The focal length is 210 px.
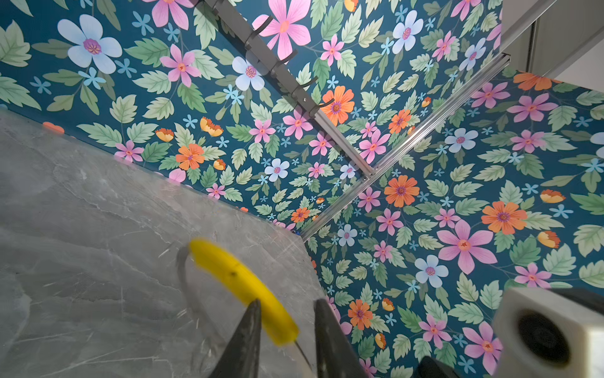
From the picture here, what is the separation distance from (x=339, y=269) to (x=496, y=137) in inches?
26.00

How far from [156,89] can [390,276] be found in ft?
2.754

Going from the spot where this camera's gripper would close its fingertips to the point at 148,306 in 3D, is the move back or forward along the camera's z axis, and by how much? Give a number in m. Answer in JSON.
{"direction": "forward", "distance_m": 0.258}

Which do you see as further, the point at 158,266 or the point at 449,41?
the point at 449,41

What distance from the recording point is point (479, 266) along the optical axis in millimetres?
579

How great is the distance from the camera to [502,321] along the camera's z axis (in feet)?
0.365

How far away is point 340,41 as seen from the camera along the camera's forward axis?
0.526 meters

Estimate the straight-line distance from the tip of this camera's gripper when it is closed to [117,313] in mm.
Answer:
361

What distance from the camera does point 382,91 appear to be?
65.3 centimetres

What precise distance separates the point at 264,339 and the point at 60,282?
0.370 metres

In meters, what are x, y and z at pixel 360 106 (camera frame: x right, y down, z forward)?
(0.223, -0.249, 0.667)

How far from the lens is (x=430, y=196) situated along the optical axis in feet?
2.356

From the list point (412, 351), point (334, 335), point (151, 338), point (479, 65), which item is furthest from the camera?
point (479, 65)

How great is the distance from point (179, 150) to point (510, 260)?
0.909m

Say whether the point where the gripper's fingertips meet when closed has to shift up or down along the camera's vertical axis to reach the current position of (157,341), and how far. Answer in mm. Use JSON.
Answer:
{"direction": "down", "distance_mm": 169}

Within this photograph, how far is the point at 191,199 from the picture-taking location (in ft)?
1.947

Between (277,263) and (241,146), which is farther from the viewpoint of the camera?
(277,263)

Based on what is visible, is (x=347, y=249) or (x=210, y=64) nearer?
(x=210, y=64)

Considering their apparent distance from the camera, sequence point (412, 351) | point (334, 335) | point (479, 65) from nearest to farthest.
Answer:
point (334, 335)
point (412, 351)
point (479, 65)

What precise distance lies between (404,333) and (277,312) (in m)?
0.743

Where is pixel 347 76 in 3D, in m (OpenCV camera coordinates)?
(0.162, -0.301, 0.590)

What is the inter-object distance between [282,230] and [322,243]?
0.207 meters

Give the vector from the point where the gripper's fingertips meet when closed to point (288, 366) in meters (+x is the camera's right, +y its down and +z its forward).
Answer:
(-0.002, 0.314, 0.376)

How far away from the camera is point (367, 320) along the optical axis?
0.716m

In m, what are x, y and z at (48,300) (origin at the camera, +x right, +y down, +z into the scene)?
(-0.314, 0.133, 0.274)

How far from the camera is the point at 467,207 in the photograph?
64.1cm

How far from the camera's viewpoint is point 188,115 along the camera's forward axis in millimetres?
526
